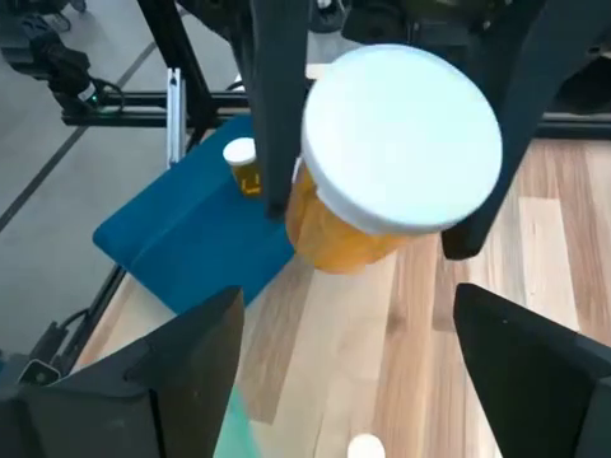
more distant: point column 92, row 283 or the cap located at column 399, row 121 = point column 92, row 283
